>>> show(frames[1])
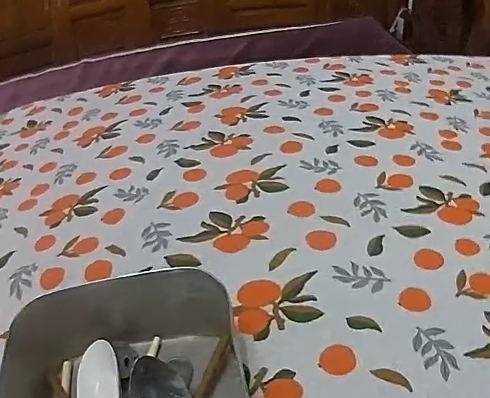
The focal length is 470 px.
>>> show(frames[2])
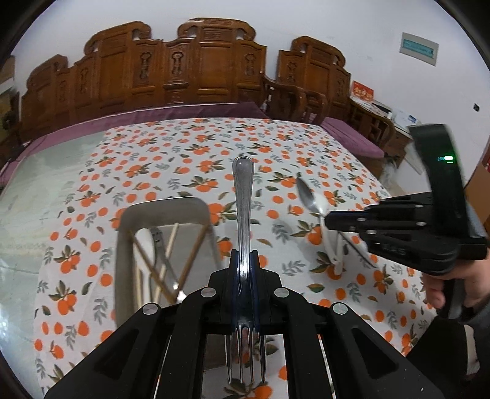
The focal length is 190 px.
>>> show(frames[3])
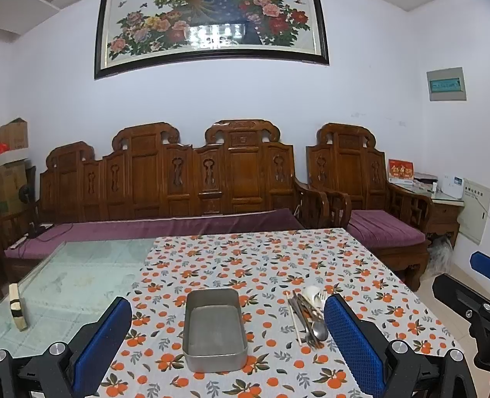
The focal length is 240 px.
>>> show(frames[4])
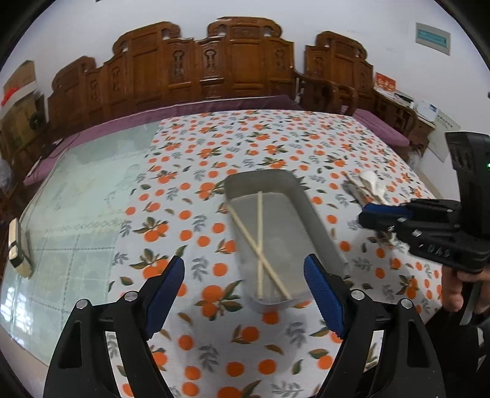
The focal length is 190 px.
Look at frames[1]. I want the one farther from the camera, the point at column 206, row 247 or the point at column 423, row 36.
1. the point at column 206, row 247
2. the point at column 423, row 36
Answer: 2
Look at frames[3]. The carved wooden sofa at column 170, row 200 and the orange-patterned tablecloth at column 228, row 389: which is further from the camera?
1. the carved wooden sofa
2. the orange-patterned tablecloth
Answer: 1
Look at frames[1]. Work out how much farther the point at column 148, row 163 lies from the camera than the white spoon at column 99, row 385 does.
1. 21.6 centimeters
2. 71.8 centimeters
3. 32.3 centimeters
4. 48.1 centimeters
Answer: 1
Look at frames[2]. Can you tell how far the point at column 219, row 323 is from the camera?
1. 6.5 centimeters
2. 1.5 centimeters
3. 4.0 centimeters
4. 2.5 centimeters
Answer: 1
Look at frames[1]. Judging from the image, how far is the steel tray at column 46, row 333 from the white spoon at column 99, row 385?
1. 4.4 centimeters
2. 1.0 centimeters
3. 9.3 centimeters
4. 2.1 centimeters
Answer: 1
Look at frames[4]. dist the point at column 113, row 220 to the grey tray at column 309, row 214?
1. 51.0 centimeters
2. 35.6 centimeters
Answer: 2
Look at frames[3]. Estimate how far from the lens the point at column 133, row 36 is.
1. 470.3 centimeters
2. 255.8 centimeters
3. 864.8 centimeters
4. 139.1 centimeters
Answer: 4
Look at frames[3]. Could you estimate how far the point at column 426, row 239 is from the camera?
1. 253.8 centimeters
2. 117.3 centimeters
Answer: 2
